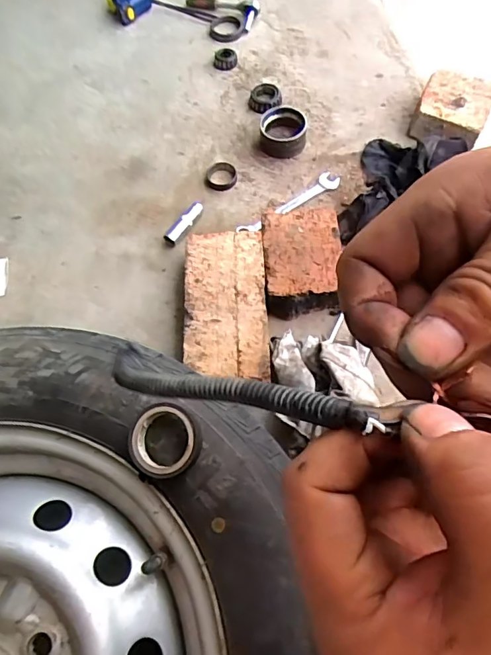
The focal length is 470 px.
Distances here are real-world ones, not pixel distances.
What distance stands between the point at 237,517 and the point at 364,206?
18.91 inches

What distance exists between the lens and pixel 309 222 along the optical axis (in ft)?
2.18

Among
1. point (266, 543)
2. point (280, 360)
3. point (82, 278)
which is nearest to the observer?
point (266, 543)

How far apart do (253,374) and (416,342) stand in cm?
43.6

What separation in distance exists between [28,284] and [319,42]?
27.54 inches

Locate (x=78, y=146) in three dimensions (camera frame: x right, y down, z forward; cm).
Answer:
(-29.5, -32.0, 82.5)

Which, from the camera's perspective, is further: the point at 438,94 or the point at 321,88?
the point at 321,88

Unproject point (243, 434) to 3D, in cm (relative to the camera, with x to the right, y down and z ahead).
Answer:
(-0.2, 9.3, 40.6)

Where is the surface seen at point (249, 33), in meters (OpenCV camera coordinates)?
(0.008, -0.563, 0.894)

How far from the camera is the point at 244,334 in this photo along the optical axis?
0.60m

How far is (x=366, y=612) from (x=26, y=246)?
744 mm

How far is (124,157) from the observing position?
80.4 centimetres

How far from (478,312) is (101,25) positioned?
1.07 metres

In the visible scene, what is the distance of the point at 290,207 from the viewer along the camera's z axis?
741 millimetres

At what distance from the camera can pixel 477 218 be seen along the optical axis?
0.502 ft

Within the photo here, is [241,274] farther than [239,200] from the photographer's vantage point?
No

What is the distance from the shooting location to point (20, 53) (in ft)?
3.01

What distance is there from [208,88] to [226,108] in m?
0.06

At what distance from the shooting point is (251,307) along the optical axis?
615 mm

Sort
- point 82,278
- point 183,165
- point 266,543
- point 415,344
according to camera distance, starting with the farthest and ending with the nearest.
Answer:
point 183,165
point 82,278
point 266,543
point 415,344

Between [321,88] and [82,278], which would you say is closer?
[82,278]

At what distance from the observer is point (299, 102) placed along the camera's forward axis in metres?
0.82

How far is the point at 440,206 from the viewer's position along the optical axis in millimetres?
155
